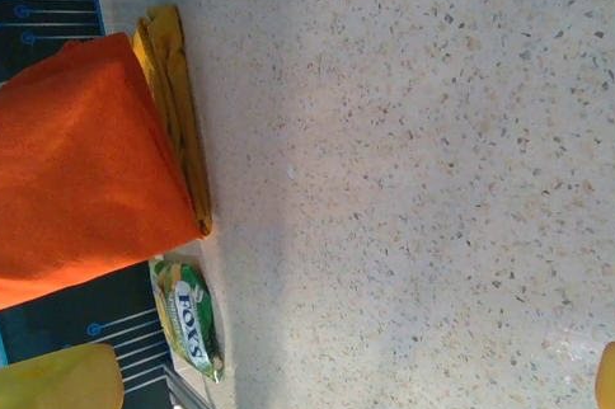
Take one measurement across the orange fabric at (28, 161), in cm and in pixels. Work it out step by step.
Physical span ≈ 16.9 cm
Opposite edges: (2, 88), (73, 284)
Span in the image = √((73 − 2)² + (284 − 88)²) = 208 px
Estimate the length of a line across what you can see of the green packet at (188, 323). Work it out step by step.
Physical span ≈ 12.2 cm
Opposite edges: (175, 263), (199, 370)
Span in the image = √((199 − 175)² + (370 − 263)²) = 110 px
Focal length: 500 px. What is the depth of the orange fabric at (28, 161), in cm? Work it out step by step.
Depth = focal length × physical span / span in the image = 500 × 16.9 / 208 = 40.6 cm
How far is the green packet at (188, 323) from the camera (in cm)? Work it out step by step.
Depth = focal length × physical span / span in the image = 500 × 12.2 / 110 = 55.5 cm
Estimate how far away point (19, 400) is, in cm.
6.9
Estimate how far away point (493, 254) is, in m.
0.210
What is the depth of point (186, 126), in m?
0.465
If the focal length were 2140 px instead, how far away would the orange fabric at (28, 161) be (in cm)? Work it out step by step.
Depth = focal length × physical span / span in the image = 2140 × 16.9 / 208 = 173.9 cm
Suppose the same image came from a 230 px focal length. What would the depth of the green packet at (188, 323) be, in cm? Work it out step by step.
Depth = focal length × physical span / span in the image = 230 × 12.2 / 110 = 25.5 cm
